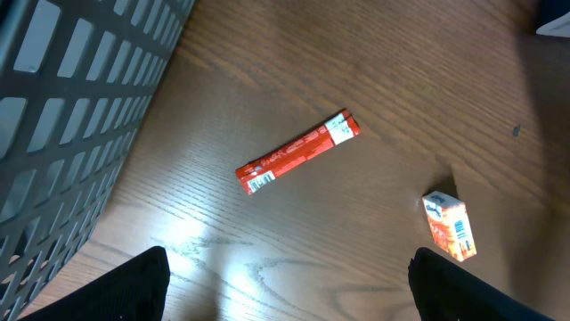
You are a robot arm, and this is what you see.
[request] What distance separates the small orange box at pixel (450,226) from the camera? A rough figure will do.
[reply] 14 in, roughly.
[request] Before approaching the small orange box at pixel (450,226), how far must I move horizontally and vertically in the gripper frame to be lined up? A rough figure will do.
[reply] The sideways and vertical offset from the gripper's axis to the small orange box at pixel (450,226) is 8 in to the right and 6 in down.
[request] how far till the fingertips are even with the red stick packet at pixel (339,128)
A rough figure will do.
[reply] Still 10 in.
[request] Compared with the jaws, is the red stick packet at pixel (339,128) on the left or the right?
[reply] From what I can see, right.
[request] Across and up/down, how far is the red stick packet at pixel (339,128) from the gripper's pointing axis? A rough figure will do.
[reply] Go 3 in to the right and 2 in down.
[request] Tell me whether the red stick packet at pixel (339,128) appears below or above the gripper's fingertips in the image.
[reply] In the image, the red stick packet at pixel (339,128) is above the gripper's fingertips.
